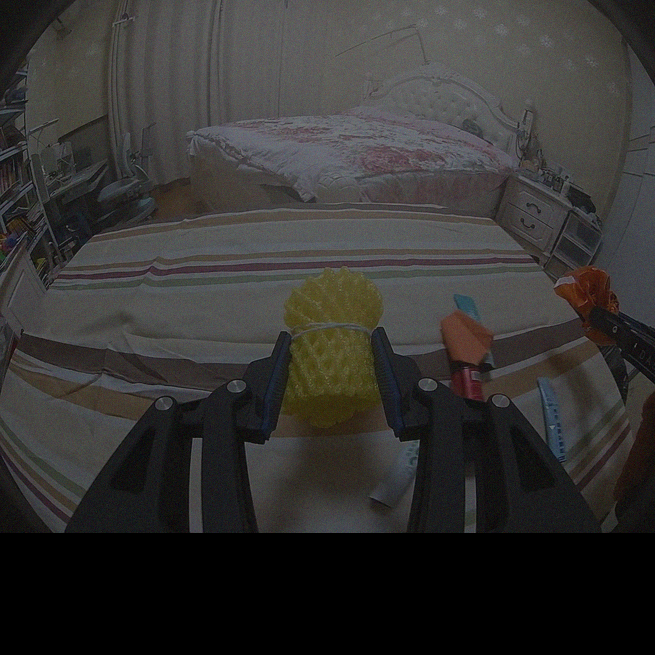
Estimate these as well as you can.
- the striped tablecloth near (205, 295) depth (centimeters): 22.4
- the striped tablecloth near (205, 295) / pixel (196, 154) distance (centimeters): 163.3
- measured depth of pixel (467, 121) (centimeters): 163.4
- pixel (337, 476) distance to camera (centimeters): 11.6
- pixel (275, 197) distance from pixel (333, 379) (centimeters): 65.6
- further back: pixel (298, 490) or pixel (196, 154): pixel (196, 154)
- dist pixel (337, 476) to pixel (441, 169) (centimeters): 93.0
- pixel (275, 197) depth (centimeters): 67.4
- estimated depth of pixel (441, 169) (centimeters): 78.9
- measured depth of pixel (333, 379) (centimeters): 9.3
